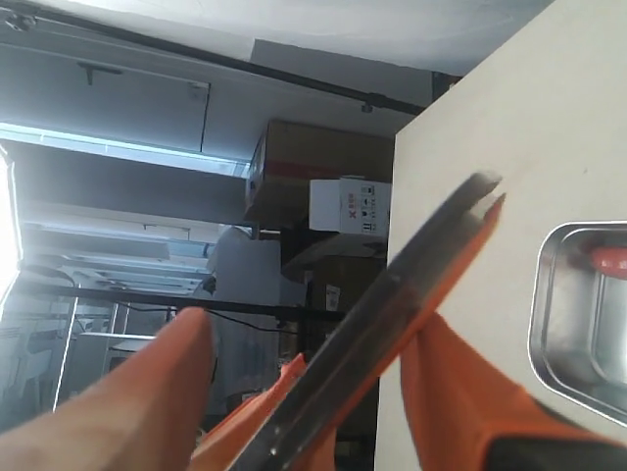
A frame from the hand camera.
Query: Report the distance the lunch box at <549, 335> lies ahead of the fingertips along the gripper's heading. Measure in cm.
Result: 28.5 cm
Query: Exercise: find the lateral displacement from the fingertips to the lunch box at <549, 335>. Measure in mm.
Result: right: 226 mm
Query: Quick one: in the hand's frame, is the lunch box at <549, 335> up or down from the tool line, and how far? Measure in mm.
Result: down: 193 mm
